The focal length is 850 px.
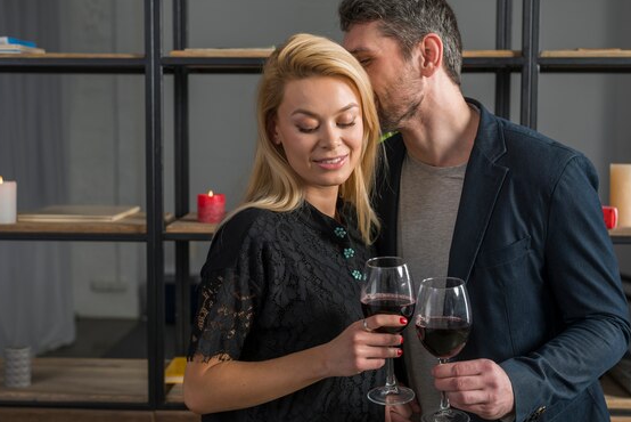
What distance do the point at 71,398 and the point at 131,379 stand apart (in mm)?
231

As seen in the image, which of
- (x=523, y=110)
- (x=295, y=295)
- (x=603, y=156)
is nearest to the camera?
(x=295, y=295)

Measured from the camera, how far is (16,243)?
5.19 m

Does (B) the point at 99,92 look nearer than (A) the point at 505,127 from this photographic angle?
No

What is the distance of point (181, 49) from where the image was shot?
281 cm

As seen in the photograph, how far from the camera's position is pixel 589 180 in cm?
160

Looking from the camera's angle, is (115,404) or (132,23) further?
(132,23)

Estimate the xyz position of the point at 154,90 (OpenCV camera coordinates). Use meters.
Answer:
(-0.48, -0.36, 2.50)

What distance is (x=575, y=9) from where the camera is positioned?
19.3 ft

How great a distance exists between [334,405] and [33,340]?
14.3 ft

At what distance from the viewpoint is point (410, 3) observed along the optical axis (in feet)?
5.85

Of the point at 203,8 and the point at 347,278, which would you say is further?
the point at 203,8

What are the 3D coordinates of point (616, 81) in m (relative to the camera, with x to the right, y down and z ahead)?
(2.06, -0.89, 5.84)

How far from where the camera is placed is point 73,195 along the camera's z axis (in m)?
6.20

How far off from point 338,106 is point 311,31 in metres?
4.39

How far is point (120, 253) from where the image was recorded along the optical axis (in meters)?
6.34

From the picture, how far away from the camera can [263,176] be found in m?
1.63

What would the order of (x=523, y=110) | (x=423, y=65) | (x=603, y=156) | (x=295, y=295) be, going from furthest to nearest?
(x=603, y=156), (x=523, y=110), (x=423, y=65), (x=295, y=295)

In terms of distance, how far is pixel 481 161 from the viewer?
1662 millimetres

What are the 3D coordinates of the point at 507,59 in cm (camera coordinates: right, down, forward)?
(56, -44, 248)

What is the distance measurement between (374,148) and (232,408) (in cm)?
57

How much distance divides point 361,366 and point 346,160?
40 cm

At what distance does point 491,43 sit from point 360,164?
4448mm
